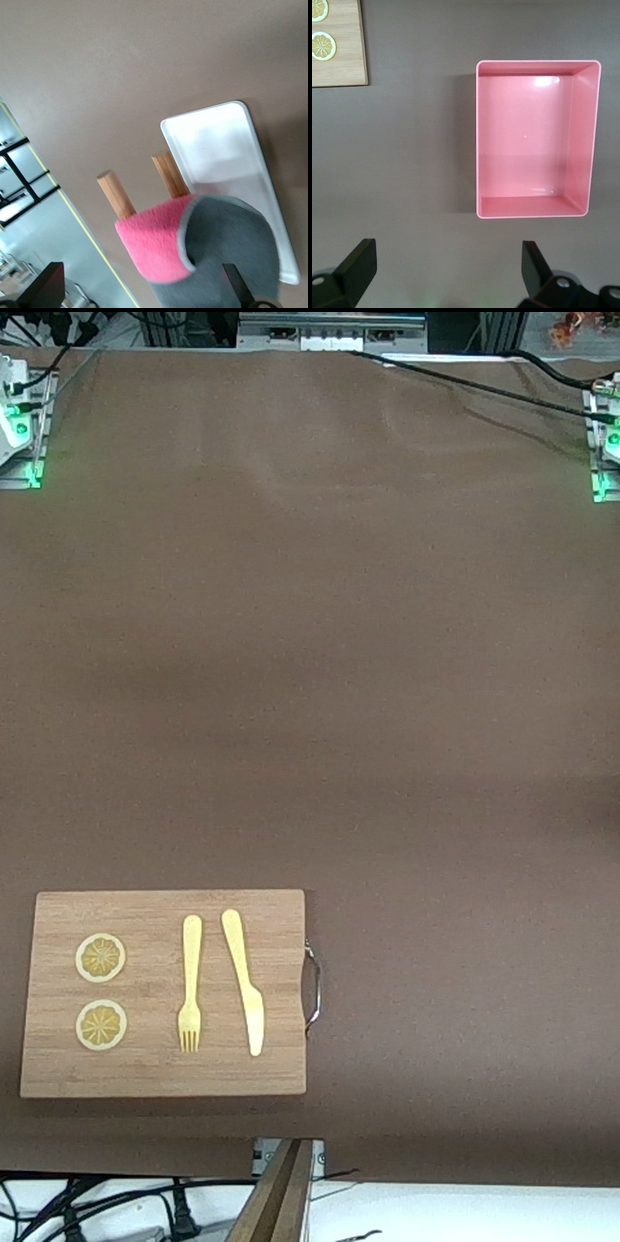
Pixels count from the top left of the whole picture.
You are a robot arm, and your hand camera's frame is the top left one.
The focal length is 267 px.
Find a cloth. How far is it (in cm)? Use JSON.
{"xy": [214, 251], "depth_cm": 21.0}
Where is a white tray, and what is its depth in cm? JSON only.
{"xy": [214, 146], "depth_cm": 27.4}
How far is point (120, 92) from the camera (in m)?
0.31
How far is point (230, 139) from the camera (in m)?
0.26
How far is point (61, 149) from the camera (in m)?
0.47
